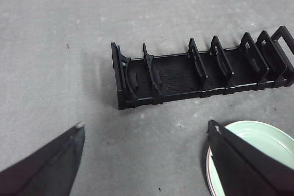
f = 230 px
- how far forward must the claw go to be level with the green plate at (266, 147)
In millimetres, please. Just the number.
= 277
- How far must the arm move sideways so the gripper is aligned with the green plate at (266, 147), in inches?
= right by 9.2
